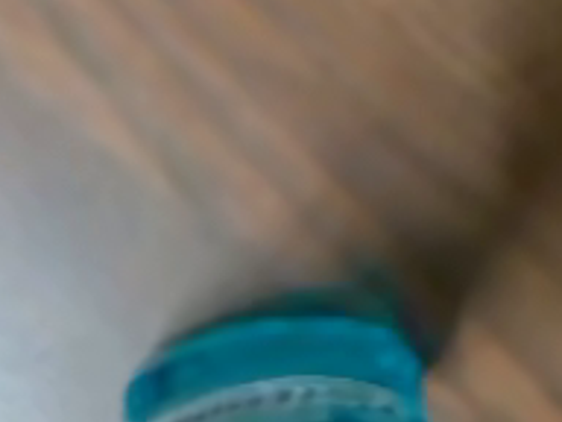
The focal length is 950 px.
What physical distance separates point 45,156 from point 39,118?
0.010m

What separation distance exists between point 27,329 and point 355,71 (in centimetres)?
11.6

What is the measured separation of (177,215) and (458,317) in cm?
8.6

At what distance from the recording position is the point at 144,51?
0.888 ft

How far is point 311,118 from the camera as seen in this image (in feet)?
0.895

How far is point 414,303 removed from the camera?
276mm

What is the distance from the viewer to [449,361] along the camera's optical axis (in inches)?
10.93

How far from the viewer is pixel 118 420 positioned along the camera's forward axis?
27.6 centimetres

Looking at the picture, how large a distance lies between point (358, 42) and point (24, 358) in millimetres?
128

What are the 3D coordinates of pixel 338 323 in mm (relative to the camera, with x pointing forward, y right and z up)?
(266, 17, -32)

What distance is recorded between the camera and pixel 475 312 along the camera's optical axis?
27.7cm

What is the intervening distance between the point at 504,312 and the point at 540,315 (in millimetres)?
11

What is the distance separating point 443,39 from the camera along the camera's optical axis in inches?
10.72

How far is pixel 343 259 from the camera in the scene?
27.5cm

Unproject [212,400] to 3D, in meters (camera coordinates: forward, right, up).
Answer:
(0.179, -0.012, -0.035)

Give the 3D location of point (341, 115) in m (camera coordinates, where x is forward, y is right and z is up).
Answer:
(0.273, 0.018, 0.027)

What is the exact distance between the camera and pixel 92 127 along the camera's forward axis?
272mm
